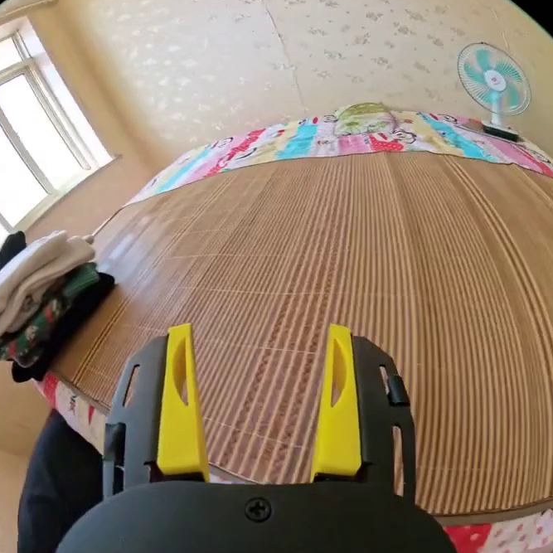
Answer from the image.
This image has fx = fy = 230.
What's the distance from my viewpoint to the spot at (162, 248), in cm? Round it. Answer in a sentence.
The range from the camera to the spot at (162, 248) is 58 cm.

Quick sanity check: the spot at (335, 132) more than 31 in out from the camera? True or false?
true

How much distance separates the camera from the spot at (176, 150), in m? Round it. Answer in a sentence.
Looking through the camera, the spot at (176, 150) is about 1.83 m away.

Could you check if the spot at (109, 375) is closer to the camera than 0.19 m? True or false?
false

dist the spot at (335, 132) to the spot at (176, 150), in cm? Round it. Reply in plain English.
Straight-line distance, the spot at (335, 132) to the spot at (176, 150): 145 cm.

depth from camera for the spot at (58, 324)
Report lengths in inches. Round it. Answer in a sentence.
The spot at (58, 324) has a depth from the camera of 16 in.

